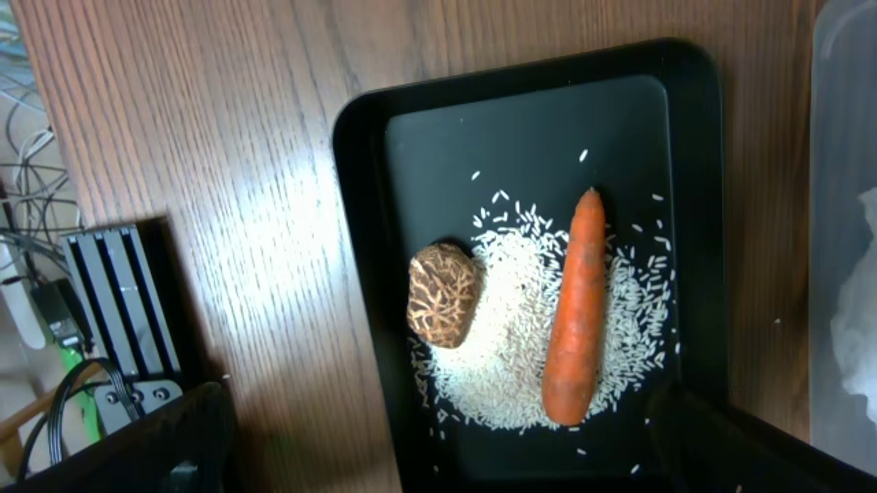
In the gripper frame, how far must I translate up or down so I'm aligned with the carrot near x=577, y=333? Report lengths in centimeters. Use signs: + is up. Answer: -8.1
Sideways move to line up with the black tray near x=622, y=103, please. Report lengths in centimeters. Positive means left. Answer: -9.8
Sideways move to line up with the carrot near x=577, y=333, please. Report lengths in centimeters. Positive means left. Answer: -7.7
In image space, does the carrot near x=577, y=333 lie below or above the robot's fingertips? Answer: above
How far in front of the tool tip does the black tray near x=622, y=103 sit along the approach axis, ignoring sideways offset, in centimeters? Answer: 17.8
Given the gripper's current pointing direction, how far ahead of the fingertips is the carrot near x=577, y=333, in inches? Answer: 5.2
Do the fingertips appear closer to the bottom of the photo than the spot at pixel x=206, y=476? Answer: no
